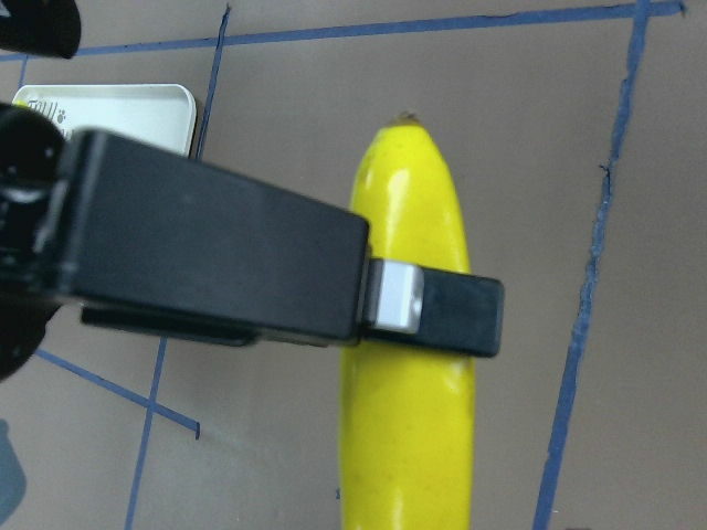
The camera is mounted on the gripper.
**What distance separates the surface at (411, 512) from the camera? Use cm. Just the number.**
12.0

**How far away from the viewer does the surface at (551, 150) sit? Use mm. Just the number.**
367

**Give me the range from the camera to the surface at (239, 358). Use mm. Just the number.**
494

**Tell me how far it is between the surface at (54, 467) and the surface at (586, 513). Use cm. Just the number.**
59.8

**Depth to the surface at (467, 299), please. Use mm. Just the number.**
121

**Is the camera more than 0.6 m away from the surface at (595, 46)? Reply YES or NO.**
NO.

